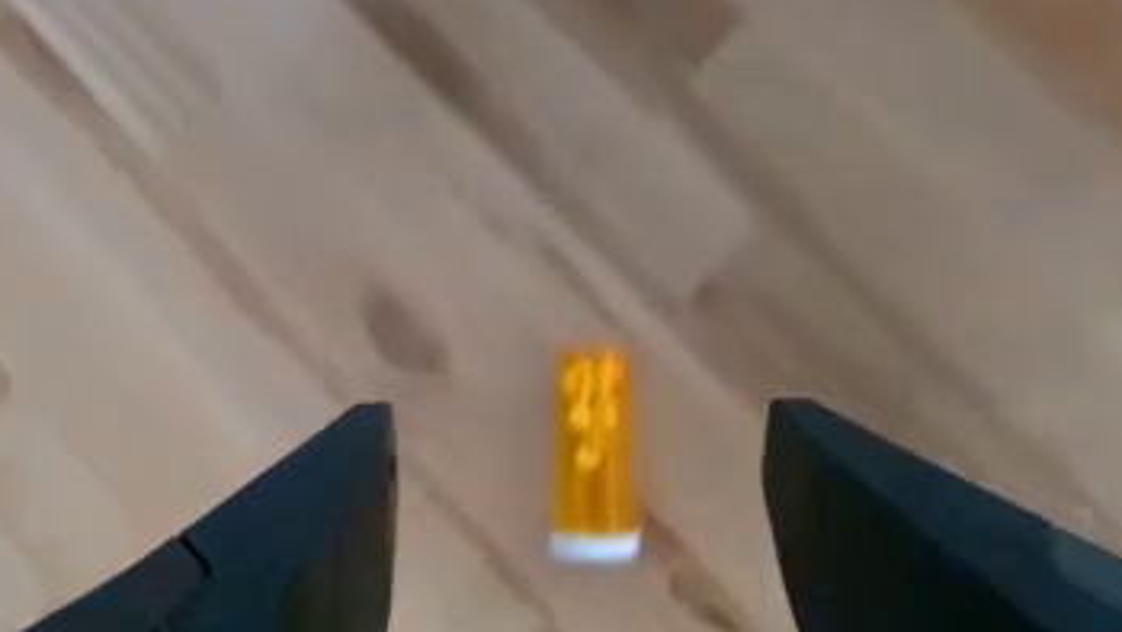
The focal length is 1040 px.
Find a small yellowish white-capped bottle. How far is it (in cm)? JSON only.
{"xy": [594, 537], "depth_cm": 31.8}
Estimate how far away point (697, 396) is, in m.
0.33
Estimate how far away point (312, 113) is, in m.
0.36
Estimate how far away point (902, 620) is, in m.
0.08
